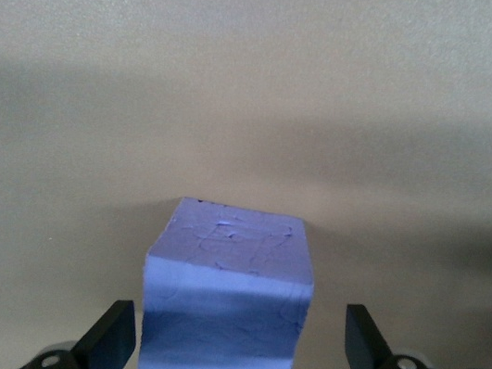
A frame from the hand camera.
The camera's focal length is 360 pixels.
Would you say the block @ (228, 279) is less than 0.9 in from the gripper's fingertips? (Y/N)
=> N
